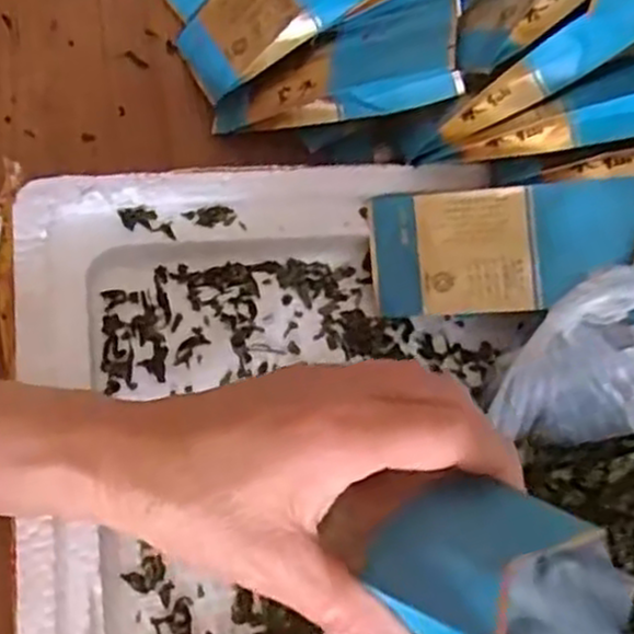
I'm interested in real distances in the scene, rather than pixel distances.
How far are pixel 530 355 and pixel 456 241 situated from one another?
71 mm

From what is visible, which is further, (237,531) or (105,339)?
(105,339)

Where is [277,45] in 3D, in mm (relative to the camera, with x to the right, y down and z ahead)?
(-21, -142, 411)

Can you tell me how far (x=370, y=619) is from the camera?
0.269 metres

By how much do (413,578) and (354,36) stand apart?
0.269m

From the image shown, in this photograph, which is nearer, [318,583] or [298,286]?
[318,583]

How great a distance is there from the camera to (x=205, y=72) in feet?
1.383

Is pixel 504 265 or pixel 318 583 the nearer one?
pixel 318 583

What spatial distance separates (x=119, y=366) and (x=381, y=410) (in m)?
0.132

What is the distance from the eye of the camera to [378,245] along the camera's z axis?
385mm

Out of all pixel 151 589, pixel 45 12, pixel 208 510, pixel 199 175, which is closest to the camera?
pixel 208 510

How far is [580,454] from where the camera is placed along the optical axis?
0.333 m

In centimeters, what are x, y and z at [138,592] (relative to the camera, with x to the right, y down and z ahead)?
(-7.0, 10.7, 31.7)

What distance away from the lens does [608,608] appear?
0.252 metres

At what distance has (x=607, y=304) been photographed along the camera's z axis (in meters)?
0.309

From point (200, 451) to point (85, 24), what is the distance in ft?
0.932

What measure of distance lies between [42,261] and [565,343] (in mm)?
213

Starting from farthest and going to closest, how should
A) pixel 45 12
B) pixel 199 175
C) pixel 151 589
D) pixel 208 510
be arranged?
pixel 45 12 > pixel 199 175 > pixel 151 589 > pixel 208 510

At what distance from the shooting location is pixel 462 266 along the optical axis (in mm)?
373

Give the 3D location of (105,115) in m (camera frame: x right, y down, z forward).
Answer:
(-0.113, -0.108, 0.414)

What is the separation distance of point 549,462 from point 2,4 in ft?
1.195

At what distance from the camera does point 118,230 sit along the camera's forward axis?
0.344 meters

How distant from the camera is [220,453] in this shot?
10.30 inches
